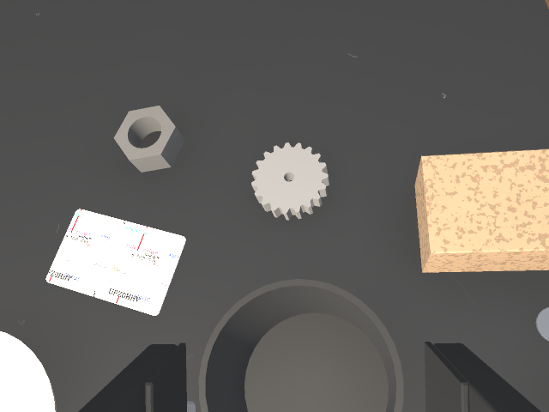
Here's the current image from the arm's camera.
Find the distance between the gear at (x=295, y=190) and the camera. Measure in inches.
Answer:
12.7 inches
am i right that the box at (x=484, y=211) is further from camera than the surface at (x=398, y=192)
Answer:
no
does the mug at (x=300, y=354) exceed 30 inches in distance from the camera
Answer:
no
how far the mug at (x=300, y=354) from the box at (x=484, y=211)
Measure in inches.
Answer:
5.1 inches
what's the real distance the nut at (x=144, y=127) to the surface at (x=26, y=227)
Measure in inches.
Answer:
4.3 inches
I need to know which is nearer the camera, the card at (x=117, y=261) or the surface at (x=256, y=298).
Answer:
the surface at (x=256, y=298)
